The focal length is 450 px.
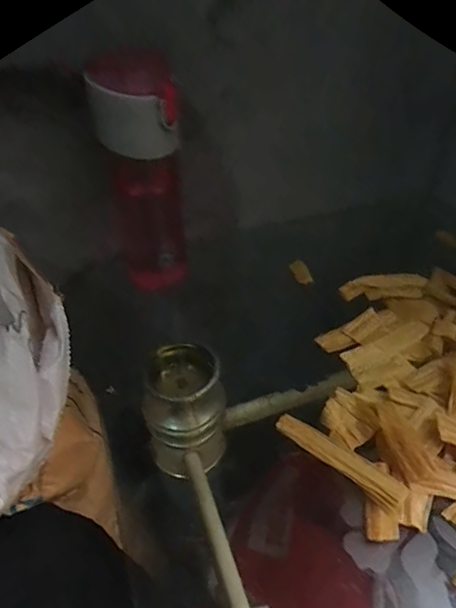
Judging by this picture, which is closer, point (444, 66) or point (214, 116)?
point (214, 116)

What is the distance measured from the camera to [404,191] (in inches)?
24.33

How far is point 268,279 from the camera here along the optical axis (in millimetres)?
630

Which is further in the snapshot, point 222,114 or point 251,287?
point 251,287

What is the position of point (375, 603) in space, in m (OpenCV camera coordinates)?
(0.156, 0.315, 0.474)

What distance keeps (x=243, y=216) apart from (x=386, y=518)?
0.39m

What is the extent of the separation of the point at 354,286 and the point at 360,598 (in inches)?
13.06

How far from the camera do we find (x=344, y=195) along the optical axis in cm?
62.0

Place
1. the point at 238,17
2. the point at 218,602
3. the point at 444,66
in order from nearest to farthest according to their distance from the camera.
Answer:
1. the point at 238,17
2. the point at 218,602
3. the point at 444,66

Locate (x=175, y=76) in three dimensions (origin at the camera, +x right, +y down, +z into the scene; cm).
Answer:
(-4.8, -21.0, 41.6)

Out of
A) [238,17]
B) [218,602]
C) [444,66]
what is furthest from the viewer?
[444,66]

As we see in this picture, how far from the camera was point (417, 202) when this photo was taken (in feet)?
2.03

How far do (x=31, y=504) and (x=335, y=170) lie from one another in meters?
0.51

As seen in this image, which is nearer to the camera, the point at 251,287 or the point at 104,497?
the point at 104,497

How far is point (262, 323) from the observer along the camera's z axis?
0.65 metres

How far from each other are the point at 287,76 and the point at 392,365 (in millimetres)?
343

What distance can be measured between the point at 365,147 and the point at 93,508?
0.54 metres

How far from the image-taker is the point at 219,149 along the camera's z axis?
507 millimetres

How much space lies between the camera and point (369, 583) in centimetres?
48.5

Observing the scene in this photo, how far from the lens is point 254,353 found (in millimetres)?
665

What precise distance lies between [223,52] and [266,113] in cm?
9.2

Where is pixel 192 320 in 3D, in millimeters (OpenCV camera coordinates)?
(-47, 22, 600)

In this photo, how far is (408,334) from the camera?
419 mm
